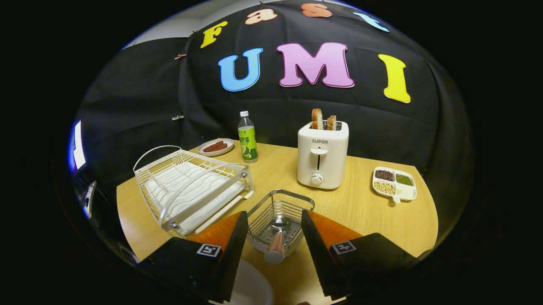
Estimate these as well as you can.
Of the spot at pixel [337, 141] and the green-label plastic bottle @ [247, 137], the camera is farther from the green-label plastic bottle @ [247, 137].
The distance separating the light wood-grain table @ [360, 207] and the spot at pixel [313, 112] is roughly 30 cm.
Measured from the camera, the farther of the light wood-grain table @ [360, 207] and the spot at pixel [222, 234] is the light wood-grain table @ [360, 207].
Looking through the camera, the glossy cream toaster @ [322, 154] is about 28 cm away.
The vector from the glossy cream toaster @ [322, 154] to the green-label plastic bottle @ [247, 137] has a length of 28 cm.
